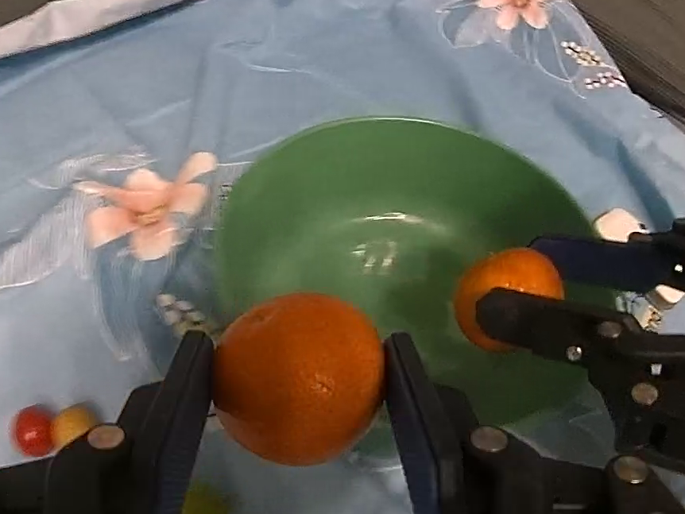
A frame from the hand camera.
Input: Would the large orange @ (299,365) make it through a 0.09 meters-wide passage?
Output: yep
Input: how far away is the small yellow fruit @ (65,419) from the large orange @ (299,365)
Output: 0.178 meters
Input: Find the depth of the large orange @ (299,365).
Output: 0.098 meters
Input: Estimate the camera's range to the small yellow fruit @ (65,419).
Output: 0.210 meters
